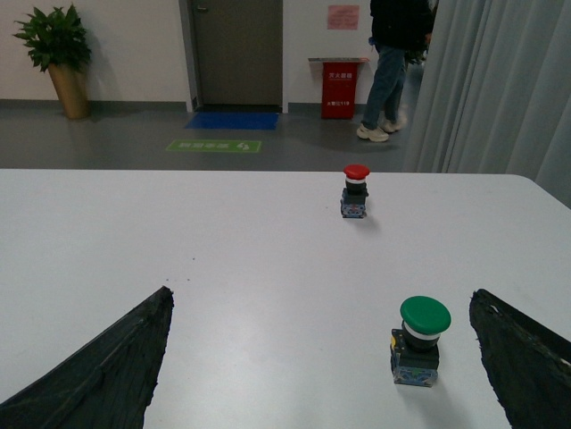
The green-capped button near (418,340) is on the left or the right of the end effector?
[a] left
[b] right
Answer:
b
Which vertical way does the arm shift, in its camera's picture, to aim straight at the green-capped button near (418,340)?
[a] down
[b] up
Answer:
a
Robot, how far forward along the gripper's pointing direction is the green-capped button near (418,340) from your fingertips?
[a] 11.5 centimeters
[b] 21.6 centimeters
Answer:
a
